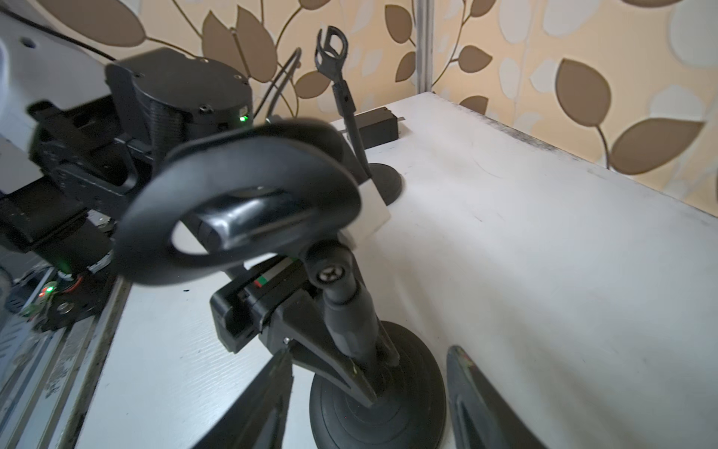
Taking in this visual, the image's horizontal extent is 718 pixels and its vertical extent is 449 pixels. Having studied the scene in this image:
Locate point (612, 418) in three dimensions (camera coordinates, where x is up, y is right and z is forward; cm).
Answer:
(-13.7, 18.3, 18.5)

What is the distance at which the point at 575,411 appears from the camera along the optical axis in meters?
0.192

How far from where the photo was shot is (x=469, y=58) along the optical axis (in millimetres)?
587

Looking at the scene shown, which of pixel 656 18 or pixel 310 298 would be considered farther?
pixel 656 18

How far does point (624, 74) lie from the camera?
349 millimetres

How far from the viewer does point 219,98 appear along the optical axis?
0.483 ft

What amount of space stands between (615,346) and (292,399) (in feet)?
0.937

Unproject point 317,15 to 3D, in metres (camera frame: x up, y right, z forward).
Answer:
(0.448, -0.113, 0.592)

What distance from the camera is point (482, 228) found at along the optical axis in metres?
0.336

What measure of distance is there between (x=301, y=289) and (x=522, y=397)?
0.195 m

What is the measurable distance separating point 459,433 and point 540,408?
17.0 centimetres

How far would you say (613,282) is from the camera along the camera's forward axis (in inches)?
10.17

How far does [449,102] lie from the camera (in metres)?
0.655

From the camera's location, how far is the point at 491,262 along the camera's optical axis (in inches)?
11.61

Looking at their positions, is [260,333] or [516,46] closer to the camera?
[260,333]

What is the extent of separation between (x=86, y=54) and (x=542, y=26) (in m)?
0.594

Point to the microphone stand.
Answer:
(351, 311)

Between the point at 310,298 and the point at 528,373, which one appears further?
the point at 528,373
